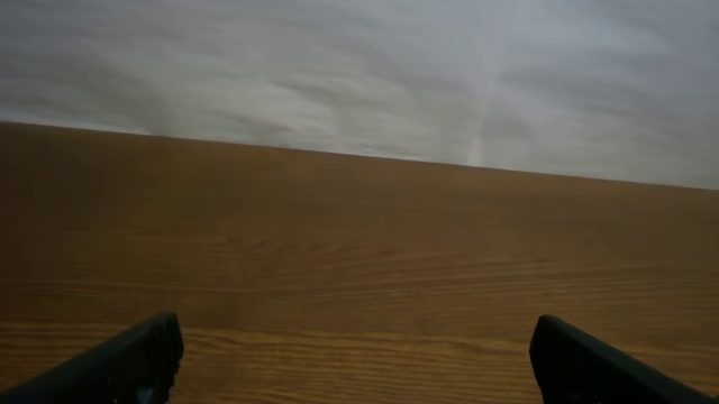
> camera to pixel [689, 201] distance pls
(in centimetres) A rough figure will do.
65cm
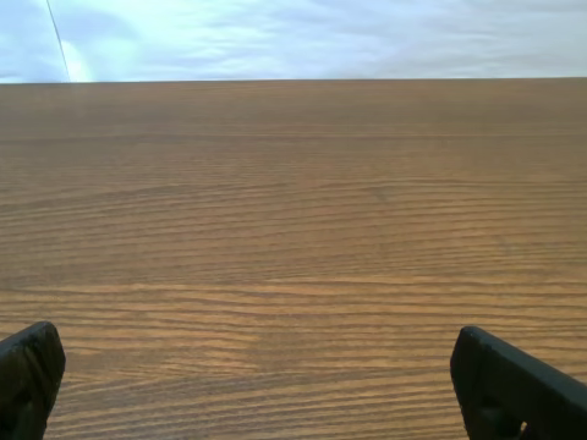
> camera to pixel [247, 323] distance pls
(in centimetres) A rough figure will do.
27cm
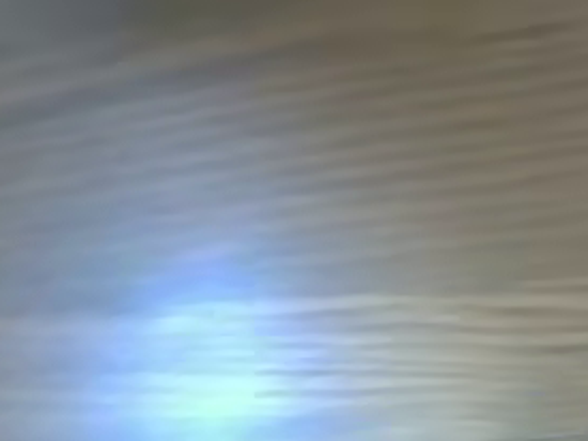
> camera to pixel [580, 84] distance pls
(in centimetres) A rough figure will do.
33cm
